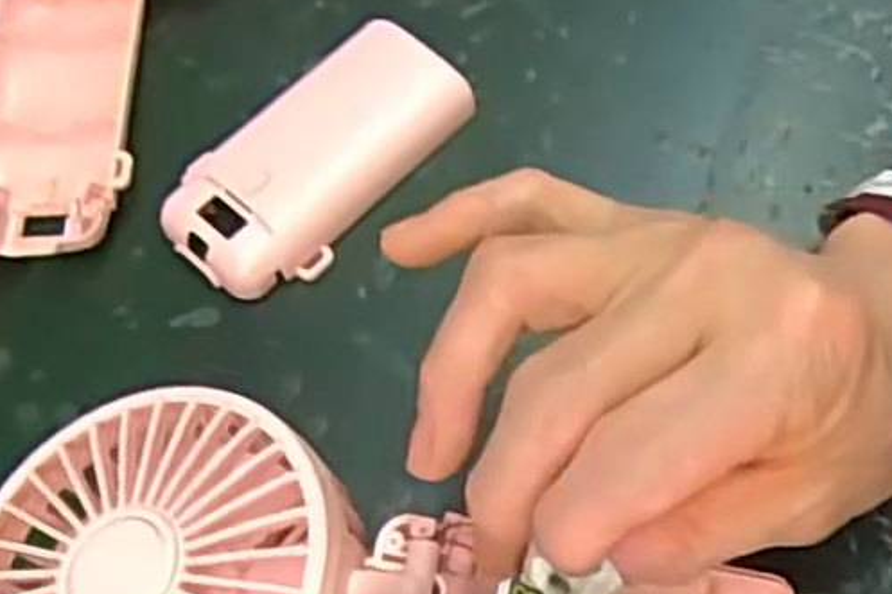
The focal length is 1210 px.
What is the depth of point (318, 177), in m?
0.349
